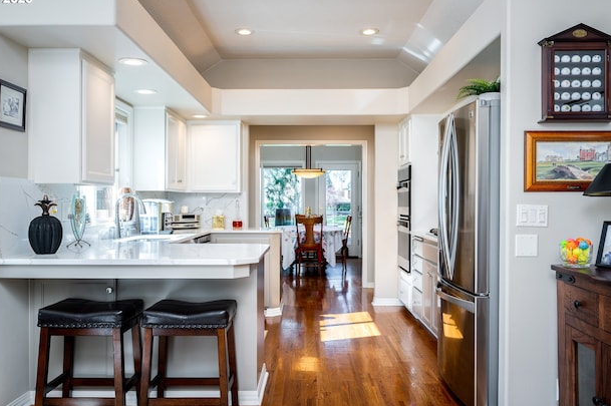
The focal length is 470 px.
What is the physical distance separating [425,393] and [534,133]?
1.69 meters

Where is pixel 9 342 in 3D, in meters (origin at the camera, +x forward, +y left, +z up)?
(2.62, 1.63, -0.77)

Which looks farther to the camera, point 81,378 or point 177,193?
point 177,193

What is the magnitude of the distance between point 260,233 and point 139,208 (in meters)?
1.23

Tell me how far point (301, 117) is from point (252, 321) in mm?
2885

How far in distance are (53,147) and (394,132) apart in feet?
12.2

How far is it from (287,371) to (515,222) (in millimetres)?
1861

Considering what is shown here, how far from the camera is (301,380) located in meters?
3.17

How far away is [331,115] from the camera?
500 cm

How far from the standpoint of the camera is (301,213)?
32.9 feet

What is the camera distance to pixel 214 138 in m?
5.43

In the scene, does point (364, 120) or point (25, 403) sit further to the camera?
point (364, 120)

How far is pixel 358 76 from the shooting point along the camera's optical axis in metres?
5.50

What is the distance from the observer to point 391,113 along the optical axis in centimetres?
497

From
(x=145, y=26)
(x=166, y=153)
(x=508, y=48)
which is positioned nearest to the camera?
(x=508, y=48)

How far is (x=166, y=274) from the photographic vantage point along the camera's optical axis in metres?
2.48

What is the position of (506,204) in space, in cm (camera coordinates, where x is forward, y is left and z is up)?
(246, -104, -1)

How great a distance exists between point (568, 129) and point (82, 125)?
109 inches

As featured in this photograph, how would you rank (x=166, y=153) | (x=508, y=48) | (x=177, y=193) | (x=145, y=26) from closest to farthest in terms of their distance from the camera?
(x=508, y=48) → (x=145, y=26) → (x=166, y=153) → (x=177, y=193)

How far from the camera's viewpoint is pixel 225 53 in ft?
17.3

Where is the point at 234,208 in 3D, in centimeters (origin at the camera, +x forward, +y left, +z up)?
(568, 85, -6)

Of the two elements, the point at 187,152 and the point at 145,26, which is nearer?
the point at 145,26

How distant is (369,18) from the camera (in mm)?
4277
